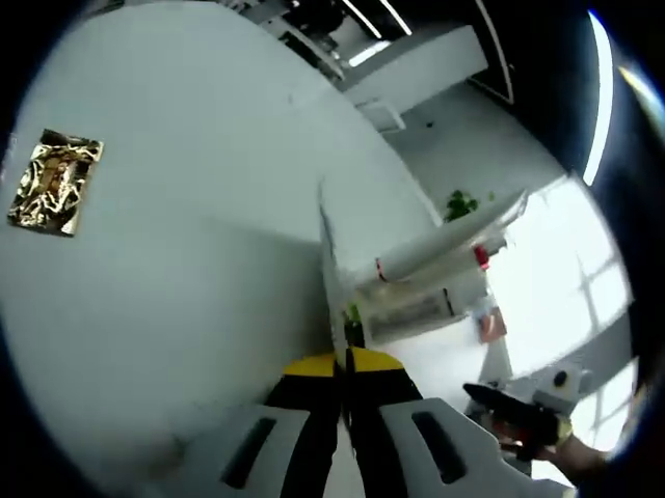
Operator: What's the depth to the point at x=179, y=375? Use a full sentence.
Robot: Measured from the camera, the point at x=179, y=375 is 0.070 m away.
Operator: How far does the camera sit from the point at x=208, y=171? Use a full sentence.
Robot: The distance between the camera and the point at x=208, y=171 comes out to 0.136 m.
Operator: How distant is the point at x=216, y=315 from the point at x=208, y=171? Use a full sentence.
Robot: The distance from the point at x=208, y=171 to the point at x=216, y=315 is 0.103 m.
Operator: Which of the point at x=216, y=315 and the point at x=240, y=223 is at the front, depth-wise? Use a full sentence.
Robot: Checking the point at x=216, y=315 against the point at x=240, y=223, the one with less depth is the point at x=216, y=315.
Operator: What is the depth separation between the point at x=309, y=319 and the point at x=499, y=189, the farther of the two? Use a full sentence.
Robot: Subtracting the depth of the point at x=309, y=319 from that of the point at x=499, y=189 gives 1.882 m.
